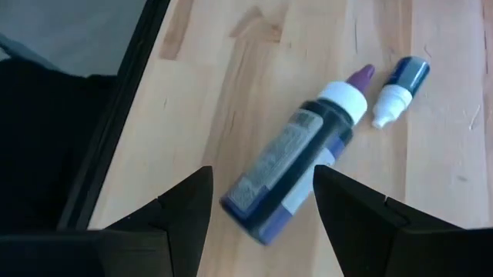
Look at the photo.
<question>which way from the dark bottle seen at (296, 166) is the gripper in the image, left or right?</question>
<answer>left</answer>
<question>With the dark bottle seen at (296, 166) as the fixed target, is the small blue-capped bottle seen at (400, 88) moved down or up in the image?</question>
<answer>down</answer>
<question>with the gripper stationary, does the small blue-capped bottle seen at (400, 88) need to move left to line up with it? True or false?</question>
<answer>true</answer>
